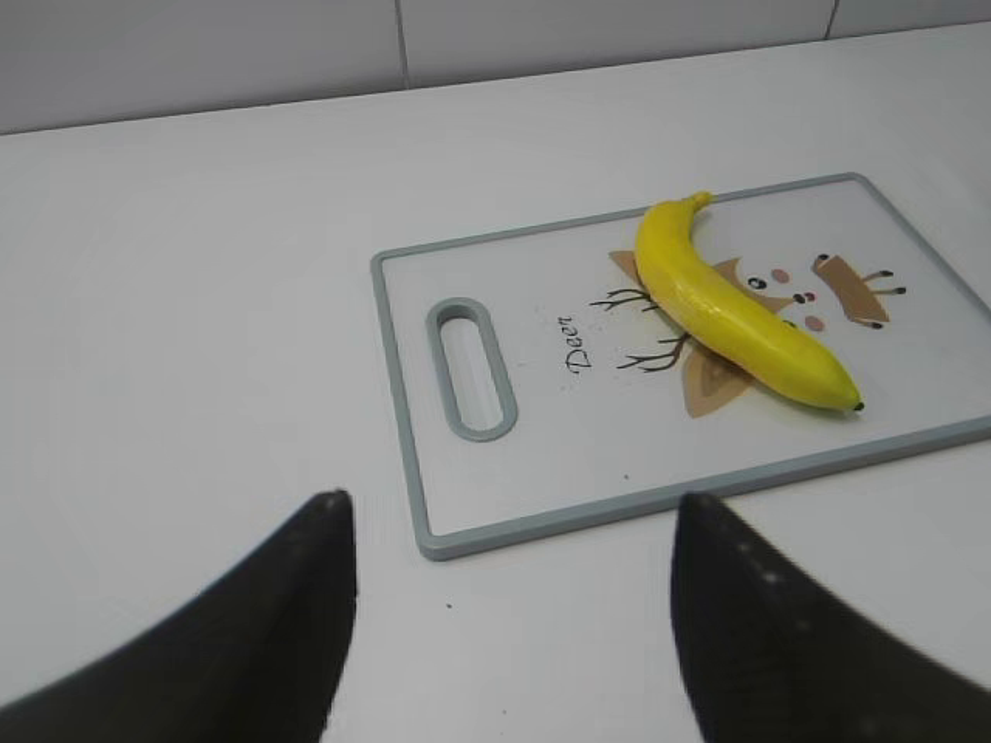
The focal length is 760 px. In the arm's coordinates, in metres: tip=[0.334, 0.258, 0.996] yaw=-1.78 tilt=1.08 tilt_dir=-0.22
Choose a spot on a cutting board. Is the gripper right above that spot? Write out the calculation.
Cutting board: at (511, 480)
Going straight down, the gripper lands: below the picture
Gap right in the picture ≈ 0.009 m
Gap up in the picture ≈ 0.156 m
Picture right, in the arm's axes = (cos(yaw), sin(yaw)) = (cos(-1.78), sin(-1.78)) = (-0.208, -0.978)
Picture up, in the arm's axes = (-sin(yaw), cos(yaw)) = (0.978, -0.208)
Move = gap right · picture right + gap up · picture up = 0.009 · (-0.208, -0.978) + 0.156 · (0.978, -0.208) = (0.151, -0.041) m
Goal = tip + move = (0.334, 0.258) + (0.151, -0.041) = (0.485, 0.217) m
Length of the move = √(0.151² + (-0.041)²) = 0.156 m
Lined up (within 0.02 m)? 0.156 ≥ 0.02, so no
